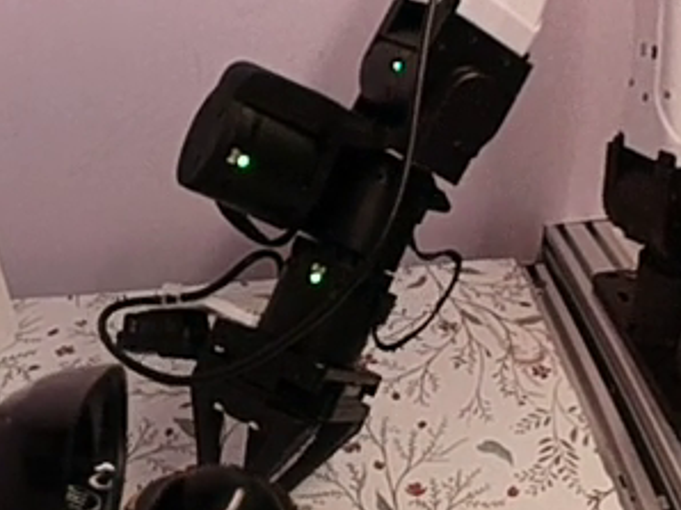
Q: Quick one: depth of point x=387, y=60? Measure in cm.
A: 39.0 centimetres.
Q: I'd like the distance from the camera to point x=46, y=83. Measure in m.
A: 0.676 metres.
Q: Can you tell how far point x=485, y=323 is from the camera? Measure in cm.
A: 59.8 centimetres.
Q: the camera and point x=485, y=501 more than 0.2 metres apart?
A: Yes.
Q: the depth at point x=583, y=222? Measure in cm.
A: 74.1 centimetres.
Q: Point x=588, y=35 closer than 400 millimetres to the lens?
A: No.
